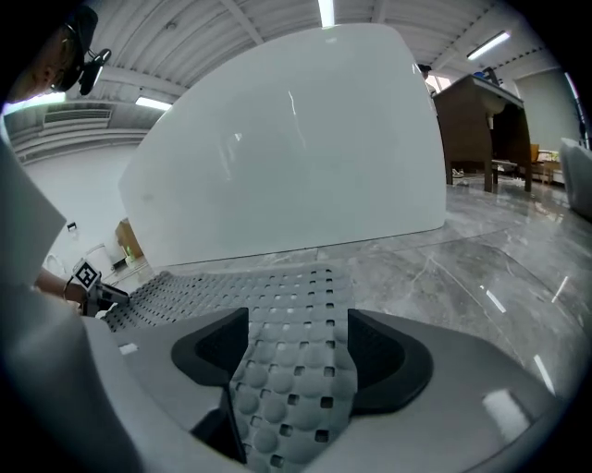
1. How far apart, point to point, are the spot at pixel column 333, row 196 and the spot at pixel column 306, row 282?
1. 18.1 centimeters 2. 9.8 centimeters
1
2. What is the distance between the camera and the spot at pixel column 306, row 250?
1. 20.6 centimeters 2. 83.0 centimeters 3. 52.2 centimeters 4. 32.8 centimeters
4
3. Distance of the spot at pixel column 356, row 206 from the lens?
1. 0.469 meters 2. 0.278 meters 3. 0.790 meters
2
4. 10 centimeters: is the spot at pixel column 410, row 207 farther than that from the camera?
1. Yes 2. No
1
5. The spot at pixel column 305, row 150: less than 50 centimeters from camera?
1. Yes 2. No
1
